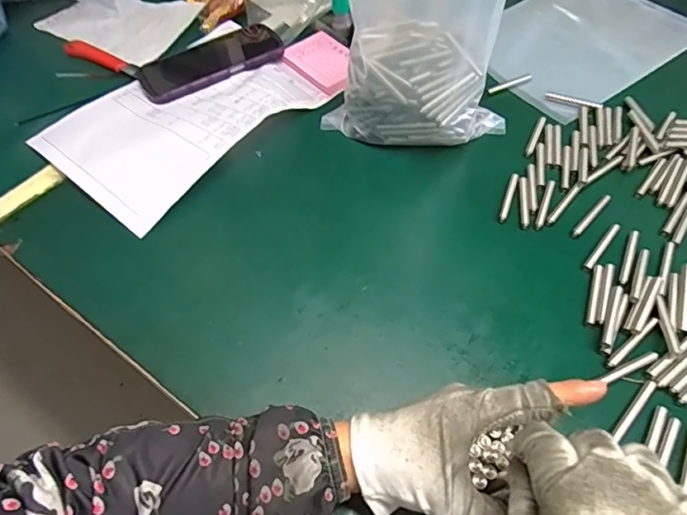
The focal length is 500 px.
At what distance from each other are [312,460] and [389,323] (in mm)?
143

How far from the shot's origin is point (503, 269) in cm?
42.6

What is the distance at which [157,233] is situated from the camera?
1.513 feet

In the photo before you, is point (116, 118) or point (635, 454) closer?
point (635, 454)

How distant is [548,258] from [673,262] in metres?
0.098

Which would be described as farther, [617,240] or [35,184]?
[35,184]

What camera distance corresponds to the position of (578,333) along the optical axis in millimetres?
384

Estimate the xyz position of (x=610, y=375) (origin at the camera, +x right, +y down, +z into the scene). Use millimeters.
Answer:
(192, 85, 359)

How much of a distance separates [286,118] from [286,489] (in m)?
0.372

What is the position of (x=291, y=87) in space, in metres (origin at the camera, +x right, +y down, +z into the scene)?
(-0.060, -0.200, 0.585)

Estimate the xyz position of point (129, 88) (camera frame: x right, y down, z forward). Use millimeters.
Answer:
(-259, -204, 603)

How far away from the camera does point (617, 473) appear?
207mm

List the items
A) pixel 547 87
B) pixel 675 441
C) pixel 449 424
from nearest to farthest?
pixel 449 424 < pixel 675 441 < pixel 547 87

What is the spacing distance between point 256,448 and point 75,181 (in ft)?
1.234

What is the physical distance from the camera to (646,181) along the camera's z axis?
472 mm

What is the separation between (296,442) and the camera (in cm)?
28.4

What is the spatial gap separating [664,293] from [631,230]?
2.55 inches

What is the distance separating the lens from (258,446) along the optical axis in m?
0.281

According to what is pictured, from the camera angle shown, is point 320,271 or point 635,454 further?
point 320,271

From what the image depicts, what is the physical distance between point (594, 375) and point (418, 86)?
0.932 ft

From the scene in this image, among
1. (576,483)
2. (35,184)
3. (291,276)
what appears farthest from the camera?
(35,184)

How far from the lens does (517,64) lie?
0.584 m

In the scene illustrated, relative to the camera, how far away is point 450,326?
39.4cm
